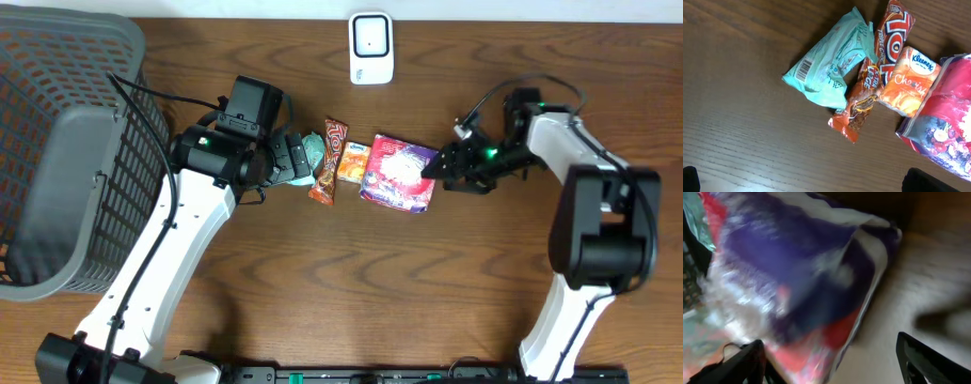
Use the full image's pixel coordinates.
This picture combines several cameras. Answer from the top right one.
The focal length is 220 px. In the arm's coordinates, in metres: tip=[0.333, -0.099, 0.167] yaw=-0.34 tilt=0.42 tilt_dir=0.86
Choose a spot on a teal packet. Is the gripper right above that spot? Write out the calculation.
Teal packet: pixel (831, 67)
Where the gripper would land: (776, 121)
Error right in the picture: about 0.055 m
Error up in the picture: about 0.063 m
Picture right, in the arm's axes = (cos(yaw), sin(yaw)) = (cos(-0.34), sin(-0.34)) = (0.943, -0.333)
Picture up, in the arm's axes = (-sin(yaw), cos(yaw)) = (0.333, 0.943)
Move = error right * picture right + error up * picture up = 0.055 * (0.943, -0.333) + 0.063 * (0.333, 0.943) = (0.073, 0.041) m
New position = tip + move = (0.333, -0.099) + (0.073, 0.041) = (0.406, -0.058) m
Distance to move = sqrt(0.073^2 + 0.041^2) = 0.084 m
Lined up (within 0.02 m)? 0.084 >= 0.02, so no
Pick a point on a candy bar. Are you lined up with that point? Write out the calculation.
Candy bar: pixel (877, 70)
Where the gripper would land: (776, 121)
Error right in the picture: about 0.112 m
Error up in the picture: about 0.063 m
Picture right, in the arm's axes = (cos(yaw), sin(yaw)) = (cos(-0.34), sin(-0.34)) = (0.943, -0.333)
Picture up, in the arm's axes = (-sin(yaw), cos(yaw)) = (0.333, 0.943)
Move = error right * picture right + error up * picture up = 0.112 * (0.943, -0.333) + 0.063 * (0.333, 0.943) = (0.127, 0.022) m
New position = tip + move = (0.333, -0.099) + (0.127, 0.022) = (0.460, -0.077) m
Distance to move = sqrt(0.127^2 + 0.022^2) = 0.129 m
Lined up (within 0.02 m)? 0.129 >= 0.02, so no
